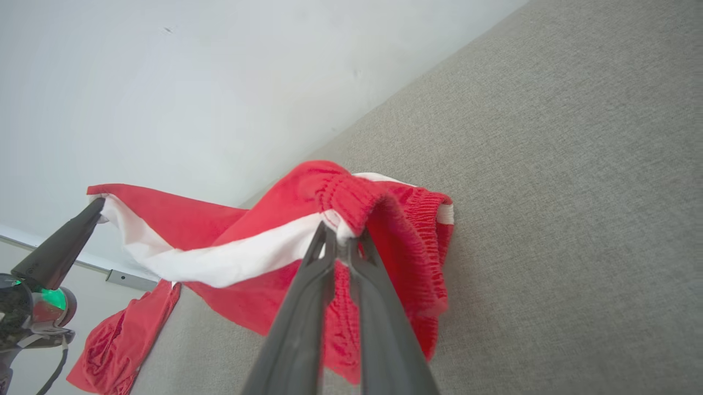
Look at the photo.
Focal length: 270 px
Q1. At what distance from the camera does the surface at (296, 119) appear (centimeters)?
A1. 52.5 centimeters

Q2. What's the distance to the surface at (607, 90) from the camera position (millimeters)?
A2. 169 millimeters

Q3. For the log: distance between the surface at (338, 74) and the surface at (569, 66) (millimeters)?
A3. 344 millimeters

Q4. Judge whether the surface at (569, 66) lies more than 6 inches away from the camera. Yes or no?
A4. yes

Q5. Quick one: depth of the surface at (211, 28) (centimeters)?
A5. 40.3 centimeters

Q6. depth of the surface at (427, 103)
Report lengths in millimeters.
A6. 283 millimeters

